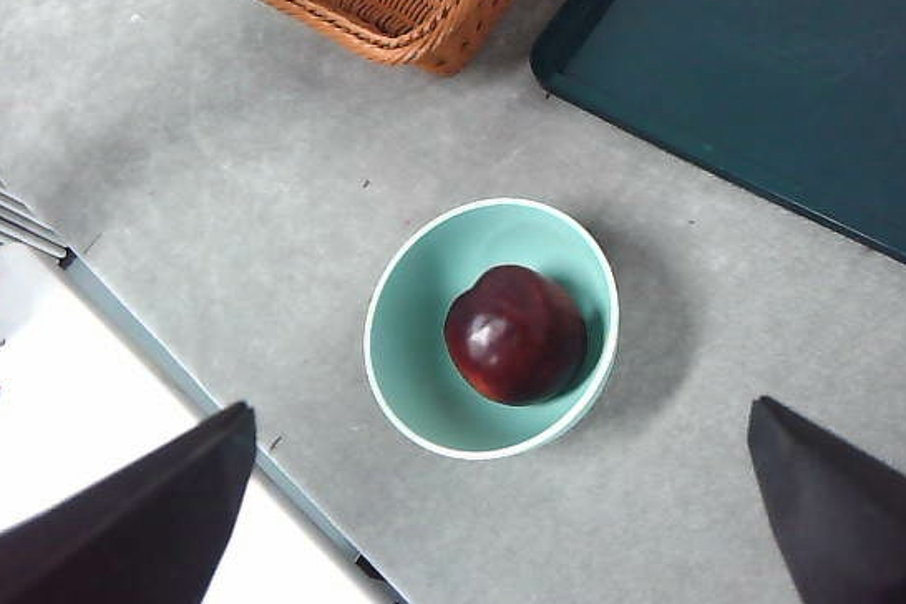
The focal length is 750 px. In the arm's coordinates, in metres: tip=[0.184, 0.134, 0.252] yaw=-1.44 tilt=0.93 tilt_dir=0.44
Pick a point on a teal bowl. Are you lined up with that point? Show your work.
Teal bowl: at (402, 367)
Where the gripper would land if lowered vertically: (706, 563)
Error right in the picture ≈ -0.131 m
Error up in the picture ≈ 0.088 m
Picture right, in the arm's axes = (cos(yaw), sin(yaw)) = (cos(-1.44), sin(-1.44)) = (0.130, -0.991)
Picture up, in the arm's axes = (-sin(yaw), cos(yaw)) = (0.991, 0.130)
Move = error right × picture right + error up × picture up = -0.131 × (0.130, -0.991) + 0.088 × (0.991, 0.130) = (0.070, 0.141) m
New position = tip + move = (0.184, 0.134) + (0.070, 0.141) = (0.254, 0.275) m
Length of the move = √(0.070² + 0.141²) = 0.157 m
Lined up (within 0.02 m)? 0.157 ≥ 0.02, so no
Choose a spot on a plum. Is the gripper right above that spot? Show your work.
Plum: at (516, 336)
Where the gripper would land if lowered vertically: (706, 563)
Error right in the picture ≈ -0.060 m
Error up in the picture ≈ 0.085 m
Picture right, in the arm's axes = (cos(yaw), sin(yaw)) = (cos(-1.44), sin(-1.44)) = (0.130, -0.991)
Picture up, in the arm's axes = (-sin(yaw), cos(yaw)) = (0.991, 0.130)
Move = error right × picture right + error up × picture up = -0.060 × (0.130, -0.991) + 0.085 × (0.991, 0.130) = (0.076, 0.071) m
New position = tip + move = (0.184, 0.134) + (0.076, 0.071) = (0.260, 0.205) m
Length of the move = √(0.076² + 0.071²) = 0.104 m
Lined up (within 0.02 m)? 0.104 ≥ 0.02, so no
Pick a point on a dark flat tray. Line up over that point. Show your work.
Dark flat tray: at (807, 47)
Where the gripper would land if lowered vertically: (706, 563)
Error right in the picture ≈ 0.081 m
Error up in the picture ≈ 0.242 m
Picture right, in the arm's axes = (cos(yaw), sin(yaw)) = (cos(-1.44), sin(-1.44)) = (0.130, -0.991)
Picture up, in the arm's axes = (-sin(yaw), cos(yaw)) = (0.991, 0.130)
Move = error right × picture right + error up × picture up = 0.081 × (0.130, -0.991) + 0.242 × (0.991, 0.130) = (0.250, -0.049) m
New position = tip + move = (0.184, 0.134) + (0.250, -0.049) = (0.434, 0.085) m
Length of the move = √(0.250² + (-0.049)²) = 0.255 m
Already lined up (within 0.02 m)? 0.255 ≥ 0.02, so no
